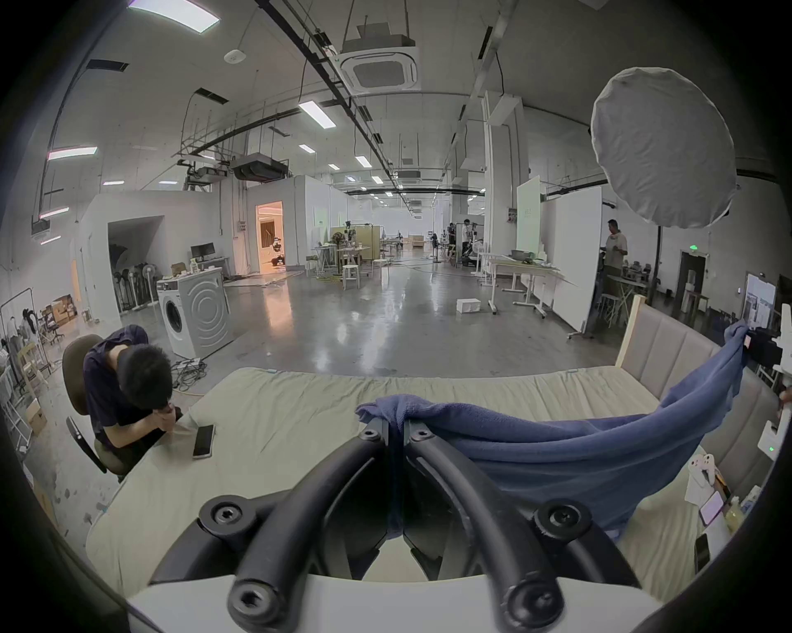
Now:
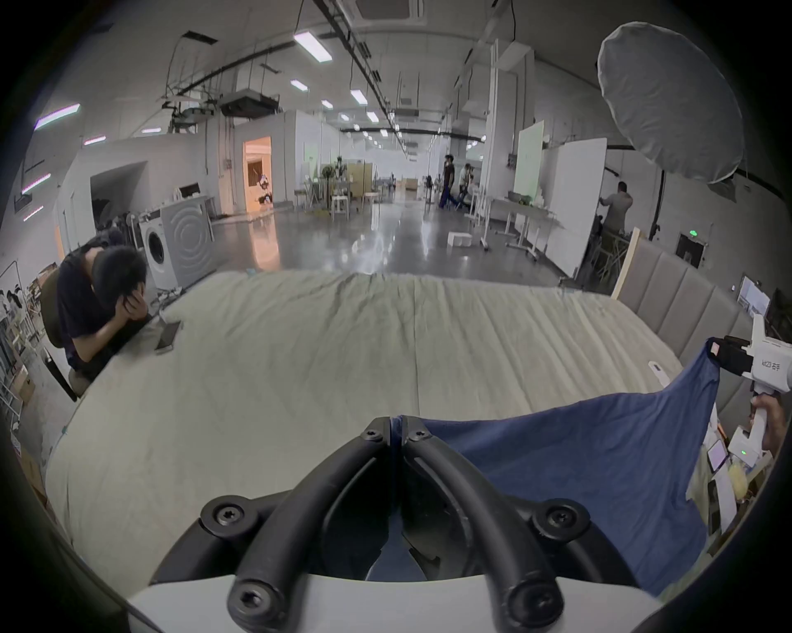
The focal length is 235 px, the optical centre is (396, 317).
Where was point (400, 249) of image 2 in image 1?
[410, 318]
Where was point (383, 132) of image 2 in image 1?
[387, 193]
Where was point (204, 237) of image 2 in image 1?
[221, 309]
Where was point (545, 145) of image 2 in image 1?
[542, 197]
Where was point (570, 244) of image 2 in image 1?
[575, 297]
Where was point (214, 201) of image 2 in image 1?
[228, 262]
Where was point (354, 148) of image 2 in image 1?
[361, 209]
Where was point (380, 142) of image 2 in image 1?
[386, 201]
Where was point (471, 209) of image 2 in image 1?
[477, 267]
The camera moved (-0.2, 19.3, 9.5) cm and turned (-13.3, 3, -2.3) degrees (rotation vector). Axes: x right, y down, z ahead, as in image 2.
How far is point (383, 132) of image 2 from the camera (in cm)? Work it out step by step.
Same point in image 1: (387, 193)
Lens distortion: too large to triangulate
Depth: about 543.0 cm
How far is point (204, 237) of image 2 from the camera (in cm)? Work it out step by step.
Same point in image 1: (221, 309)
Lens distortion: too large to triangulate
Depth: about 175.6 cm
